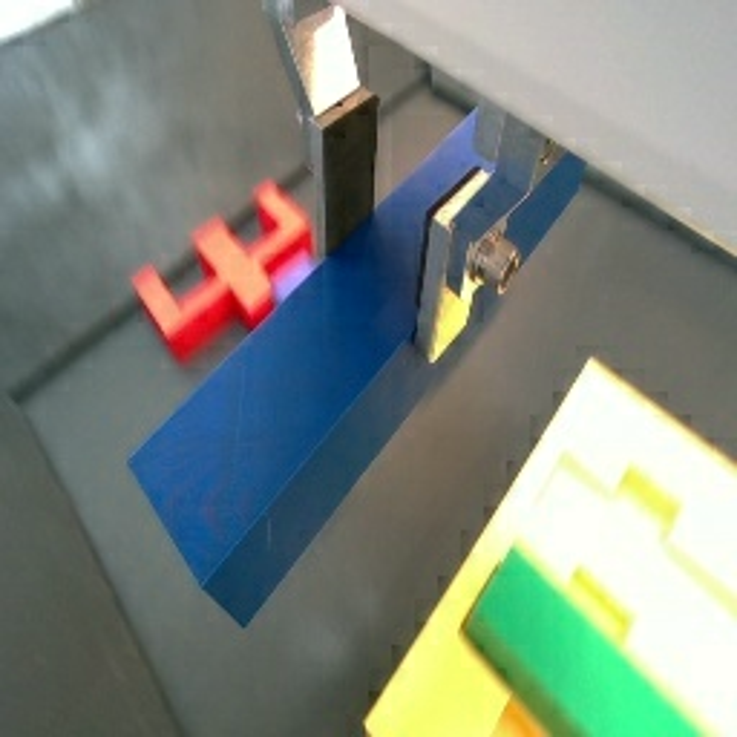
1. Checking: how far is the spot at (634,413) from my camera right now (centimetres)? A rough figure will do.
I'd estimate 30 cm.
2. The spot at (701,277) is how far from the camera (centimetres)? A rough figure will do.
43 cm, roughly.
3. What's the z-distance of the spot at (217,335) from the camera (centimetres)? A rough figure will do.
I'd say 42 cm.
4. What's the camera's distance to the spot at (99,191) (centimetres)? A rough figure will do.
The spot at (99,191) sits about 42 cm away.
5. What's the length of the vector from the spot at (634,413) to the spot at (323,272) (centimetres)? A rough figure will do.
roughly 24 cm
6. Does the spot at (110,369) lie beyond 62 cm of the camera?
nope
